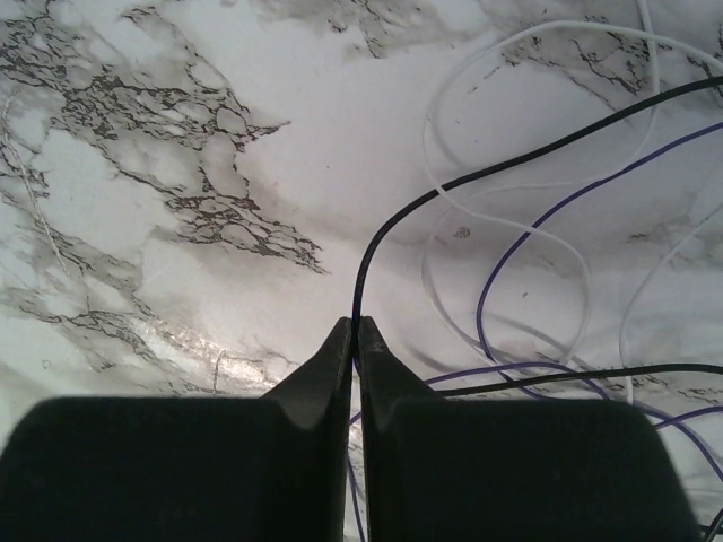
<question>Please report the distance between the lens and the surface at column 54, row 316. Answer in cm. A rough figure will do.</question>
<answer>20 cm.</answer>
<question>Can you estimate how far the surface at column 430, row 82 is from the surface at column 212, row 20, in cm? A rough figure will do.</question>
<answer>8 cm.</answer>
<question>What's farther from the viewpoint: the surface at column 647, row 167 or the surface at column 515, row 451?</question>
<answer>The surface at column 647, row 167.</answer>
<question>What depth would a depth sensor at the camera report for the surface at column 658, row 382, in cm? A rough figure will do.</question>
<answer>17 cm.</answer>
